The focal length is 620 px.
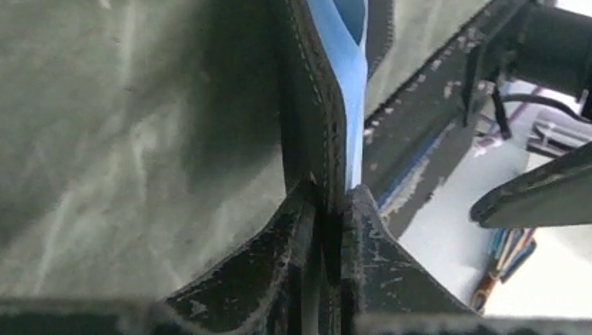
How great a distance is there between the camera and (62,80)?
13.5 cm

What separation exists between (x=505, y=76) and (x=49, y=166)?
0.39 meters

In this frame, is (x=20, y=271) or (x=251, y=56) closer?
(x=20, y=271)

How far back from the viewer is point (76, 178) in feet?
0.49

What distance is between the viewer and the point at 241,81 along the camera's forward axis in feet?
0.63

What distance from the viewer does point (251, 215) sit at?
228 millimetres

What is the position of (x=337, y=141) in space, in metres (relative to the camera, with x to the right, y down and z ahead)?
(0.008, -0.005, 0.121)

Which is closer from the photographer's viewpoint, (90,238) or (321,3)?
(321,3)

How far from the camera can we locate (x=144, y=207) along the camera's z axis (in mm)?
175

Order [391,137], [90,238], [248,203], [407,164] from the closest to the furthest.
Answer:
[90,238] → [248,203] → [391,137] → [407,164]

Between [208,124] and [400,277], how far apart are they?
0.358ft

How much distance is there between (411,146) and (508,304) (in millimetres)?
706

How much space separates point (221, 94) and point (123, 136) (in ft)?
0.12

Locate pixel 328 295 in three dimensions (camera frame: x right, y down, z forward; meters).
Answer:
(0.007, 0.024, 0.119)

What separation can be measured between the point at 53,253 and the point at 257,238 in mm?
69

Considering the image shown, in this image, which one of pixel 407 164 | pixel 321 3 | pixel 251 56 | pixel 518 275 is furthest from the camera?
pixel 518 275

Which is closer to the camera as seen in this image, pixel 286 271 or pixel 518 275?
pixel 286 271

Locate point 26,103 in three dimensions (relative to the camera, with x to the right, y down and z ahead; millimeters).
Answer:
(-54, -13, 130)

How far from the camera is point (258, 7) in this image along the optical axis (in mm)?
184

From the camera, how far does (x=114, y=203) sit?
16.4 centimetres

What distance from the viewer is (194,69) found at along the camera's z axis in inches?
6.71

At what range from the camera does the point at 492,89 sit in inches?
17.62

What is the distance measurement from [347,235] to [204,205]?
10.0 centimetres
